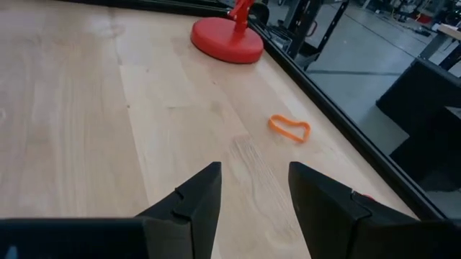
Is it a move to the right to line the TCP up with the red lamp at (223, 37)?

No.

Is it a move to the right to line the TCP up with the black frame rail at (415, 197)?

Yes.

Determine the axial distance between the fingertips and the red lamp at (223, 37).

About 37.5 centimetres.

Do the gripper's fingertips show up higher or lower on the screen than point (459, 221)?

The gripper's fingertips are higher in the picture.

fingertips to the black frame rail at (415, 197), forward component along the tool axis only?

Around 14.7 centimetres forward.

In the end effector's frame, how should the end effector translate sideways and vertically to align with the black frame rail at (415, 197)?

Shift 22.0 centimetres right and 12.5 centimetres down.

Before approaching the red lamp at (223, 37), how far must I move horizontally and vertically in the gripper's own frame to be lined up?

Move the gripper 2.7 centimetres left and 6.7 centimetres up.

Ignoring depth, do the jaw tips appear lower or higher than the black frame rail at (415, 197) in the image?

The jaw tips are higher in the image.

